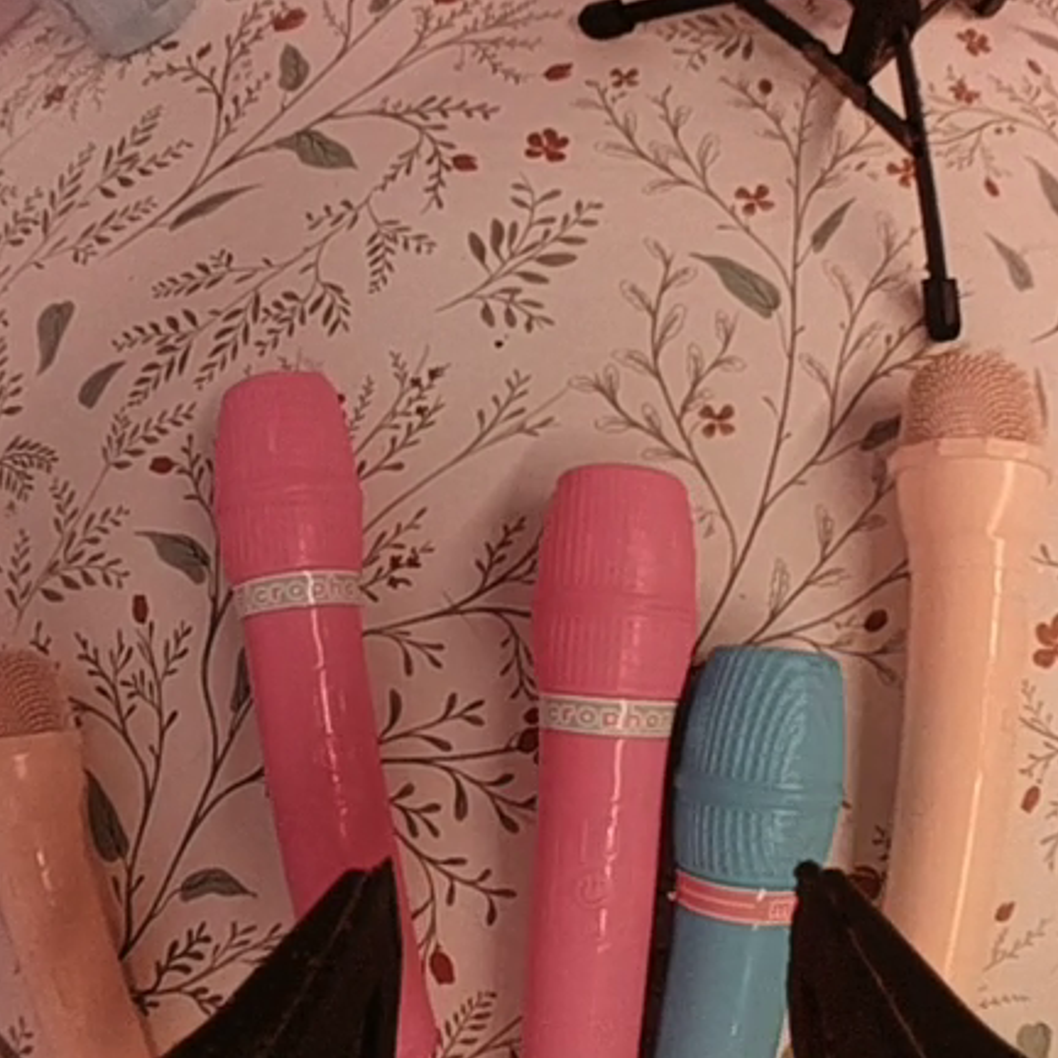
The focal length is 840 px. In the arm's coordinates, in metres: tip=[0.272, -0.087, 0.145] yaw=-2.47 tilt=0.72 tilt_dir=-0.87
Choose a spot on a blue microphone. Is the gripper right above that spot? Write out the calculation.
Blue microphone: pixel (757, 787)
Where the gripper would land: (605, 813)
Gap right in the picture ≈ 0.038 m
Gap up in the picture ≈ 0.006 m
Picture right, in the arm's axes = (cos(yaw), sin(yaw)) = (cos(-2.47), sin(-2.47)) = (-0.783, -0.622)
Picture up, in the arm's axes = (-sin(yaw), cos(yaw)) = (0.622, -0.783)
Move = gap right · picture right + gap up · picture up = 0.038 · (-0.783, -0.622) + 0.006 · (0.622, -0.783) = (-0.026, -0.028) m
Target = tip + move = (0.272, -0.087) + (-0.026, -0.028) = (0.246, -0.115) m
Length of the move = √((-0.026)² + (-0.028)²) = 0.038 m
Lined up (within 0.02 m)? 0.038 ≥ 0.02, so no
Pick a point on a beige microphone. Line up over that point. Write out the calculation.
Beige microphone: pixel (13, 726)
Where the gripper would land: (605, 813)
Gap right in the picture ≈ -0.175 m
Gap up in the picture ≈ 0.013 m
Picture right, in the arm's axes = (cos(yaw), sin(yaw)) = (cos(-2.47), sin(-2.47)) = (-0.783, -0.622)
Picture up, in the arm's axes = (-sin(yaw), cos(yaw)) = (0.622, -0.783)
Move = gap right · picture right + gap up · picture up = -0.175 · (-0.783, -0.622) + 0.013 · (0.622, -0.783) = (0.145, 0.099) m
Target = tip + move = (0.272, -0.087) + (0.145, 0.099) = (0.417, 0.012) m
Length of the move = √(0.145² + 0.099²) = 0.176 m
Already lined up (within 0.02 m)? 0.176 ≥ 0.02, so no
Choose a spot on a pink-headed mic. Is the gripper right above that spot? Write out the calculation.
Pink-headed mic: pixel (290, 505)
Where the gripper would land: (605, 813)
Gap right in the picture ≈ -0.085 m
Gap up in the picture ≈ 0.081 m
Picture right, in the arm's axes = (cos(yaw), sin(yaw)) = (cos(-2.47), sin(-2.47)) = (-0.783, -0.622)
Picture up, in the arm's axes = (-sin(yaw), cos(yaw)) = (0.622, -0.783)
Move = gap right · picture right + gap up · picture up = -0.085 · (-0.783, -0.622) + 0.081 · (0.622, -0.783) = (0.117, -0.011) m
Target = tip + move = (0.272, -0.087) + (0.117, -0.011) = (0.389, -0.098) m
Length of the move = √(0.117² + (-0.011)²) = 0.118 m
Lined up (within 0.02 m)? 0.118 ≥ 0.02, so no
